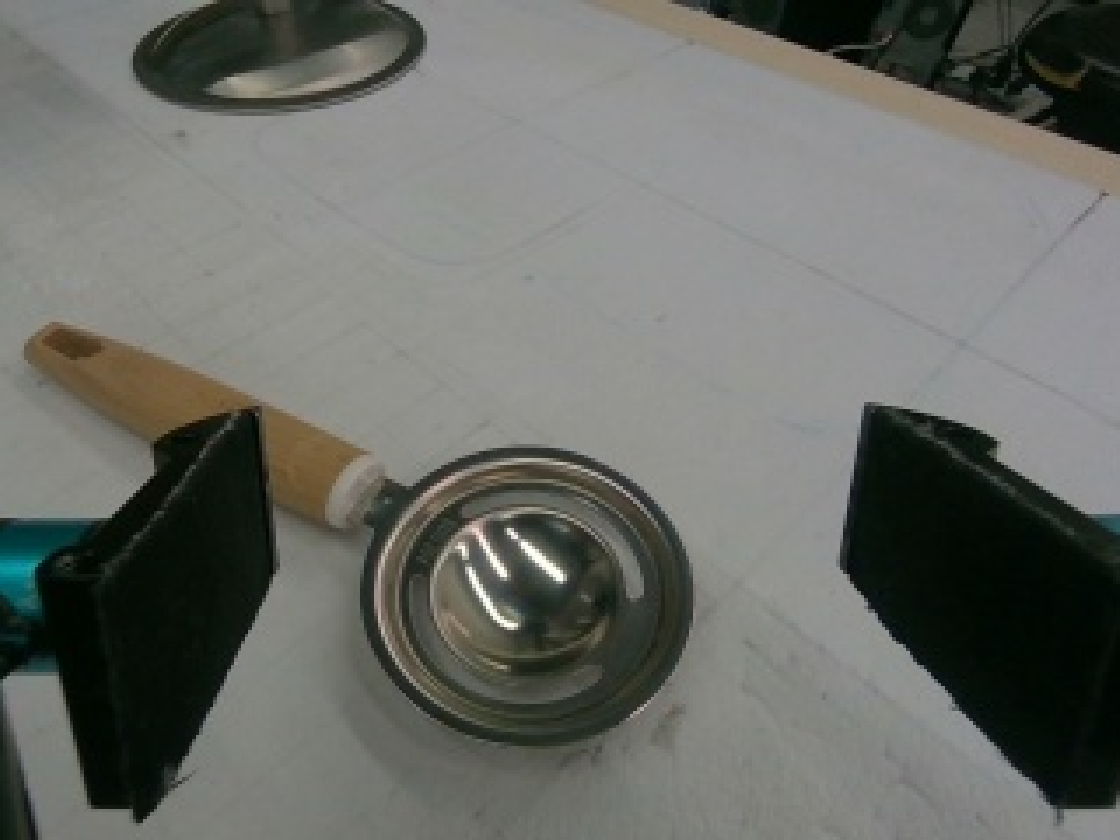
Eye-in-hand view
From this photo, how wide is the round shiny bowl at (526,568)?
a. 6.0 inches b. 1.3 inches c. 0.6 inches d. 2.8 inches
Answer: d
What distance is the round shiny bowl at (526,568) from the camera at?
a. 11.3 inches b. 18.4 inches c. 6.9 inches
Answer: c
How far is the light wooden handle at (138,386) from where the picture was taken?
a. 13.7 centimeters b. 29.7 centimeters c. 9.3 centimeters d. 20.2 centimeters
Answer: d
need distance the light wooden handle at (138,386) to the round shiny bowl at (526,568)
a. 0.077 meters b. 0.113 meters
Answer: b
